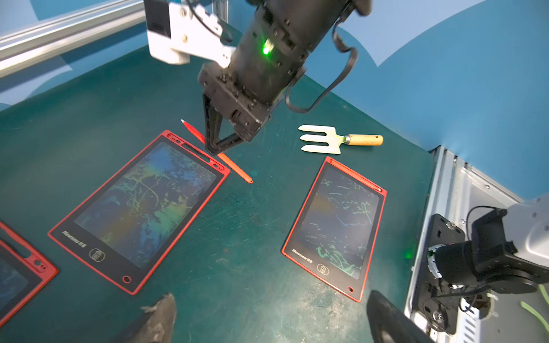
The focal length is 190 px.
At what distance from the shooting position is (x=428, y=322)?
0.309 metres

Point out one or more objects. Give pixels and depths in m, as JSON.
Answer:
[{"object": "stylus", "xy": [235, 167], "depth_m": 0.351}, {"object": "small garden fork", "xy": [326, 139], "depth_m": 0.422}, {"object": "mat", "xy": [237, 237], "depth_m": 0.303}, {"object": "writing tablet", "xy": [139, 208], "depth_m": 0.290}]

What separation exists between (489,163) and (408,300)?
0.414 metres

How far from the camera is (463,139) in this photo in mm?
464

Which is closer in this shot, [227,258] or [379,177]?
[227,258]

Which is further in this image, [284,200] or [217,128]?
[284,200]

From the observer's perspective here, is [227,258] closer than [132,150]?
Yes

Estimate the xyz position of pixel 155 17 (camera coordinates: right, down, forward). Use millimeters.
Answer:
(-98, -136, 164)

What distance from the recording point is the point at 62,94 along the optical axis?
34.4cm

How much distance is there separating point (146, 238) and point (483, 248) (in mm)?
482

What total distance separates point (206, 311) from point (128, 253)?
130mm

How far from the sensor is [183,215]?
0.298m

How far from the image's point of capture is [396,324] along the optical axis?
0.070m

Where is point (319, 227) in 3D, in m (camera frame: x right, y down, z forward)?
(0.085, 0.067, 0.336)

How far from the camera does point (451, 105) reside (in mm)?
435

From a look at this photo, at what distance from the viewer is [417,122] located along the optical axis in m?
0.487

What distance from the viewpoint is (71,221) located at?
0.870 ft

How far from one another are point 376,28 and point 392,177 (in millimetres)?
304
